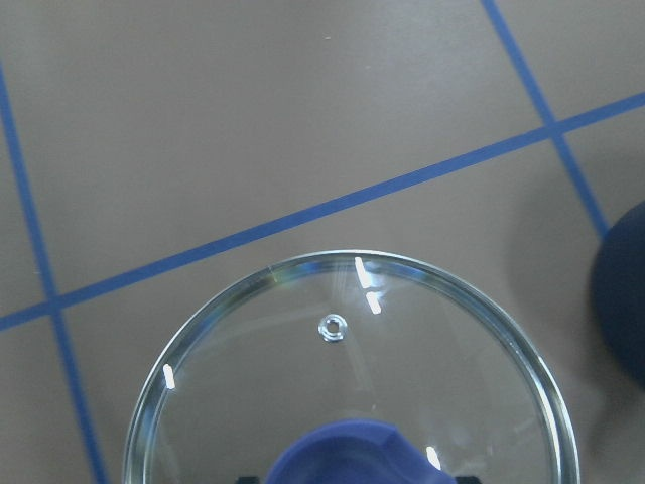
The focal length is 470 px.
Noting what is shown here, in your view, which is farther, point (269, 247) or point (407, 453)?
point (269, 247)

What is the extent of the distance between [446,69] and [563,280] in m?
0.184

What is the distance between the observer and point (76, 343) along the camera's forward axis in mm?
354

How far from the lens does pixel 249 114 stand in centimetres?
37.3

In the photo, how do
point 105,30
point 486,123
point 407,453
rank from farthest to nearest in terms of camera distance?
1. point 105,30
2. point 486,123
3. point 407,453

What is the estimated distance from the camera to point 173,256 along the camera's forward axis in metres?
0.359

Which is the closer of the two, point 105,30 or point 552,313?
point 552,313

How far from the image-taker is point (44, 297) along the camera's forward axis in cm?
36.1

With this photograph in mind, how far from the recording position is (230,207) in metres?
0.362

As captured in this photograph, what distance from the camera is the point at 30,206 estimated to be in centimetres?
37.3

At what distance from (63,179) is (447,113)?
0.309 meters

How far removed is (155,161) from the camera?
14.65 inches

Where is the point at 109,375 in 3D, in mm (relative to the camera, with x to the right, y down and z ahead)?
(-159, 98, 348)

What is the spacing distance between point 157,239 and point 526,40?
0.328m

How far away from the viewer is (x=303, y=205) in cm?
35.9

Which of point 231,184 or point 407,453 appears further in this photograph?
point 231,184

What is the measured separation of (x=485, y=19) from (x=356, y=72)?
111 mm

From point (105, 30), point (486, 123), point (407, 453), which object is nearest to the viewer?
point (407, 453)

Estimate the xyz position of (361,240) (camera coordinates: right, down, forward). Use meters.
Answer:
(0.029, -0.003, 0.353)

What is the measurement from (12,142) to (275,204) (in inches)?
8.90

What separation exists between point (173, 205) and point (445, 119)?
22.2 centimetres

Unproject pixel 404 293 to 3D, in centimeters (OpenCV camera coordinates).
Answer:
(4.8, 2.9, 27.6)

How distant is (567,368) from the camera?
12.94 inches
